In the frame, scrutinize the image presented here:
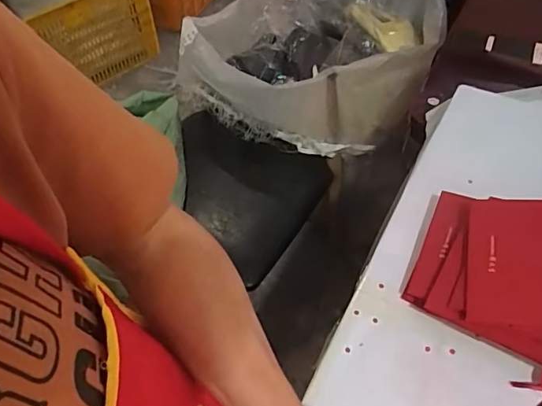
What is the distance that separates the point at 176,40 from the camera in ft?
8.000

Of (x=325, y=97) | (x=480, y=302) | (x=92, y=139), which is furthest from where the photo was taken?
(x=325, y=97)

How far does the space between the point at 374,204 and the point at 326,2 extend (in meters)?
0.654

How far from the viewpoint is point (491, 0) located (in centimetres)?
110.8

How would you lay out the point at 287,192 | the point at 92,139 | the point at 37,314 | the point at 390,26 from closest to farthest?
the point at 37,314 < the point at 92,139 < the point at 287,192 < the point at 390,26

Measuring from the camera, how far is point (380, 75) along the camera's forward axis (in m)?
1.113

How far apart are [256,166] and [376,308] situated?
746 mm

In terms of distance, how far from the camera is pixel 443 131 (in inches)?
25.89

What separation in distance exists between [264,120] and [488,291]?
0.793m

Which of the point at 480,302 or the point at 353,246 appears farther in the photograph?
the point at 353,246

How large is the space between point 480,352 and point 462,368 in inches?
1.04

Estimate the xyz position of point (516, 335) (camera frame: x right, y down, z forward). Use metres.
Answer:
(0.209, 0.112, 0.425)

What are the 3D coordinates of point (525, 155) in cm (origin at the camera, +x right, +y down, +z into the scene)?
(31.5, -6.0, 60.8)

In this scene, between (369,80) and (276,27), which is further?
(276,27)

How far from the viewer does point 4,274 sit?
0.548 ft

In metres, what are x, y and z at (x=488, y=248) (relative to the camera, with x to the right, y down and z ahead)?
(0.212, 0.043, 0.480)

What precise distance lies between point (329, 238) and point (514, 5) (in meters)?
0.677

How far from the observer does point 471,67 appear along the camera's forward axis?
851mm

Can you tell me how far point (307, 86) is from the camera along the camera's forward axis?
40.68 inches

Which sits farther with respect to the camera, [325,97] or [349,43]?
[349,43]

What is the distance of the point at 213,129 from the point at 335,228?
40.8 cm

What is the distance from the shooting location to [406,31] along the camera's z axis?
133.7cm

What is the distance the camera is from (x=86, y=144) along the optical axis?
0.232m
